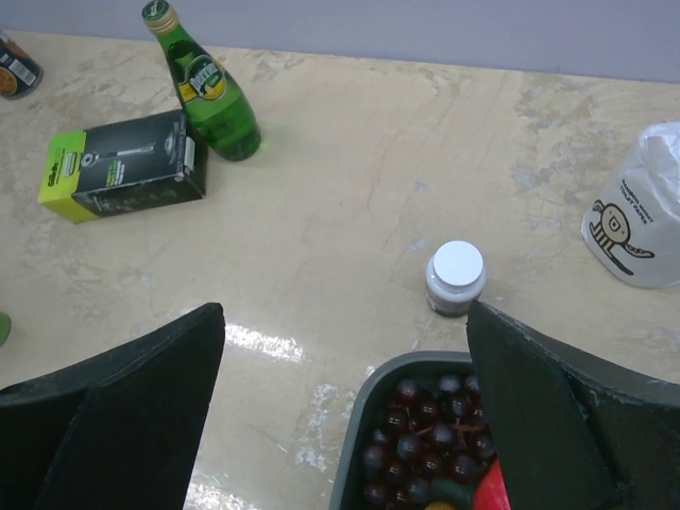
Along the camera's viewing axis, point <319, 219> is 46.7 centimetres out.
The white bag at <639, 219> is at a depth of 32.4 centimetres.
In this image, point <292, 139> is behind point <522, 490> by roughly 41.2 centimetres.
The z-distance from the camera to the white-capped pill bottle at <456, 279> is 32.7 centimetres.
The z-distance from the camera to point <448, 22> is 47.0 centimetres.
